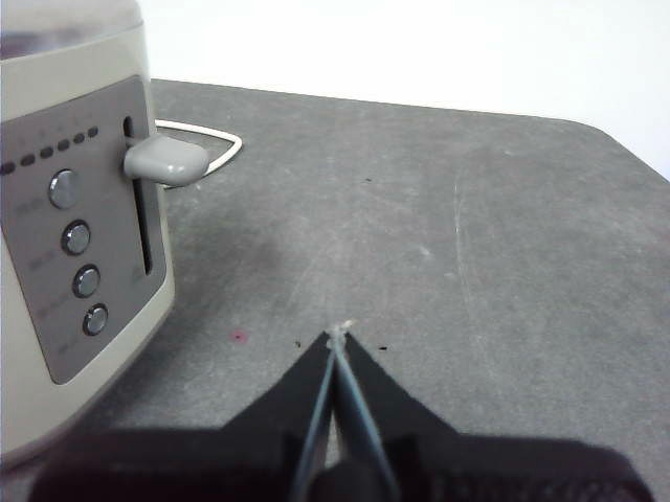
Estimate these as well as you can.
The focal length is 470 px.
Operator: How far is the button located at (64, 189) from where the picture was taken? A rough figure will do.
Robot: 17 cm
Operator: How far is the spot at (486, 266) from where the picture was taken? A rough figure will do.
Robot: 38 cm
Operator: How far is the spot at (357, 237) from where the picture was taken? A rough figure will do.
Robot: 39 cm
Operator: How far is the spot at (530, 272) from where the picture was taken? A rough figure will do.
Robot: 38 cm
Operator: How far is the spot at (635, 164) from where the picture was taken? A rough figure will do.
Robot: 60 cm
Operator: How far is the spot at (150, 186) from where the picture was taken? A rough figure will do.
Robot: 22 cm
